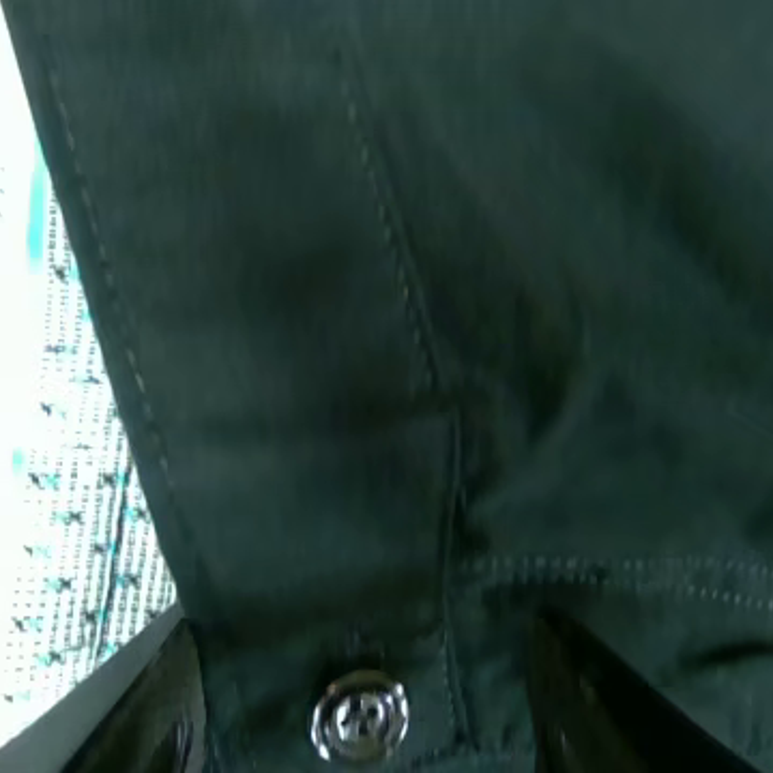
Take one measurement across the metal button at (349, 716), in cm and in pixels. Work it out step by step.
Physical size ≈ 1.5 cm
Edge pixels: (314, 716), (406, 716)
Size in the image = 406 - 314 = 92 px
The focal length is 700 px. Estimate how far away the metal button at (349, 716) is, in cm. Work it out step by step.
Depth = focal length × physical size / size in the image = 700 × 1.5 / 92 = 11.4 cm
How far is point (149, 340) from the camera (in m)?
0.10
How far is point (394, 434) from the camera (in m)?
0.11
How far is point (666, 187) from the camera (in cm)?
11.3
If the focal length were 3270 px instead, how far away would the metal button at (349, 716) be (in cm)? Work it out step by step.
Depth = focal length × physical size / size in the image = 3270 × 1.5 / 92 = 53.3 cm
